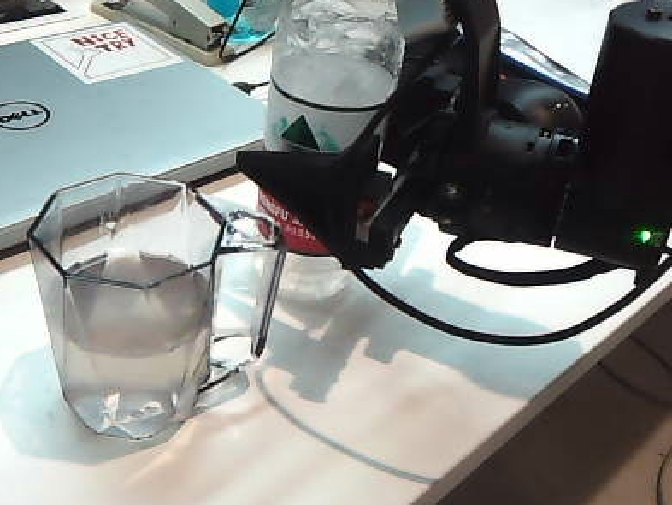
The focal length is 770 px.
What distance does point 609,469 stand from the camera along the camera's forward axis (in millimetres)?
1333

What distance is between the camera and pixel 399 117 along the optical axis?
14.75 inches

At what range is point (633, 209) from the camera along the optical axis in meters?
0.341

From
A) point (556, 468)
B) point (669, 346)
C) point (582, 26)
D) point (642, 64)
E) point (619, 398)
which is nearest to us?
point (642, 64)

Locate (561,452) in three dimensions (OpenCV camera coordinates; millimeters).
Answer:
(379, 338, 1343)

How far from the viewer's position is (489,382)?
1.377ft

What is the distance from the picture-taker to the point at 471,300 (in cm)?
47.3

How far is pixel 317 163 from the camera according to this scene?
363 mm

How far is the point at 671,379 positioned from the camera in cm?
153.4

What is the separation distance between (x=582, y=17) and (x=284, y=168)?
60.0 cm

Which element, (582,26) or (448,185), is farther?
(582,26)

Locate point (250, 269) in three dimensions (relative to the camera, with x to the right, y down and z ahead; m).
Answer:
(-0.038, 0.008, 0.344)

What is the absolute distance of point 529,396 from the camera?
1.365ft

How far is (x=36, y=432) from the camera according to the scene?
0.347 meters

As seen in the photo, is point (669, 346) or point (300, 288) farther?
point (669, 346)

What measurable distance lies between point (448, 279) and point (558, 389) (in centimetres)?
9.3

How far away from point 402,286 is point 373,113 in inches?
5.16

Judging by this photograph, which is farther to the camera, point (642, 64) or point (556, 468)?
point (556, 468)

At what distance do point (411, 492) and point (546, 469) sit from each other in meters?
1.035

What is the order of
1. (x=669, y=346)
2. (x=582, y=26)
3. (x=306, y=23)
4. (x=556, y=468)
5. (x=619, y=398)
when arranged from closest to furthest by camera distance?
(x=306, y=23), (x=582, y=26), (x=556, y=468), (x=619, y=398), (x=669, y=346)

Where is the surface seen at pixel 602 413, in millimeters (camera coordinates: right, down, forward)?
(476, 289, 1434)

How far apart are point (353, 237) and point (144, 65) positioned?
12.93 inches

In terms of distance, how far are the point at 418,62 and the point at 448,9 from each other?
0.028 m
